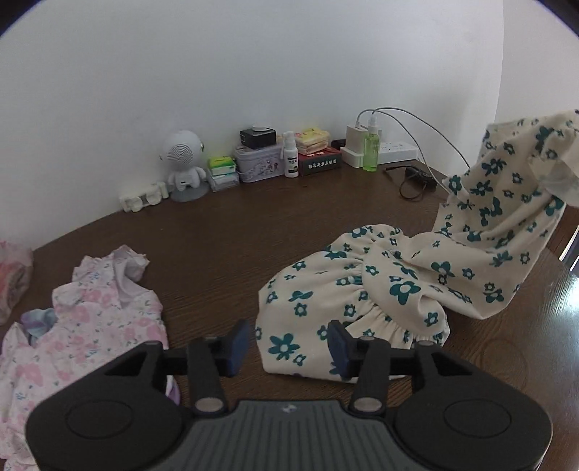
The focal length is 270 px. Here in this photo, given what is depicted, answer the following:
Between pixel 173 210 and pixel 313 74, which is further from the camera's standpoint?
pixel 313 74

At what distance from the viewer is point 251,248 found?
1.037ft

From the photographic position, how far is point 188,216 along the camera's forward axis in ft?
1.26

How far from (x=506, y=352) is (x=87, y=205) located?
68.2 centimetres

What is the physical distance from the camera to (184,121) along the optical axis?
43.4 centimetres

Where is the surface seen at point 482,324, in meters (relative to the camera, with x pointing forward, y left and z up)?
(0.212, -0.190, -0.060)

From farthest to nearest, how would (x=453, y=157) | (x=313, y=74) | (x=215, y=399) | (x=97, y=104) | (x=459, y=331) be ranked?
(x=453, y=157) > (x=313, y=74) > (x=97, y=104) > (x=459, y=331) > (x=215, y=399)

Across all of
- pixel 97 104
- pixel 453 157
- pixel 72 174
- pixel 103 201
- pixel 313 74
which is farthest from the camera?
pixel 453 157

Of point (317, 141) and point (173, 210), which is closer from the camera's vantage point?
point (173, 210)

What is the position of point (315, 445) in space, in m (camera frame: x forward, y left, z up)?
(0.047, -0.005, -0.038)

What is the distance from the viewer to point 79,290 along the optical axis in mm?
222

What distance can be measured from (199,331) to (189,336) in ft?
0.03

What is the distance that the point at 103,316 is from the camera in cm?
21.1

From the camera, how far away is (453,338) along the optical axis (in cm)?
20.6

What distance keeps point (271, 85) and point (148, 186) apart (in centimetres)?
31.6

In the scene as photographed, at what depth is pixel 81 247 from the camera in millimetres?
341

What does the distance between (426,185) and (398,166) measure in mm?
90

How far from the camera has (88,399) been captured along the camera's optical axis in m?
0.05

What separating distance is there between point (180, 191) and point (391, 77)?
59.8cm

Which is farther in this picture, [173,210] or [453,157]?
[453,157]

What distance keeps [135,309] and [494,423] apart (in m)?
0.26

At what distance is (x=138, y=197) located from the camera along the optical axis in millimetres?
424

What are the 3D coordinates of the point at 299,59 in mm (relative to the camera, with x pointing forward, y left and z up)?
(449, -21, 424)
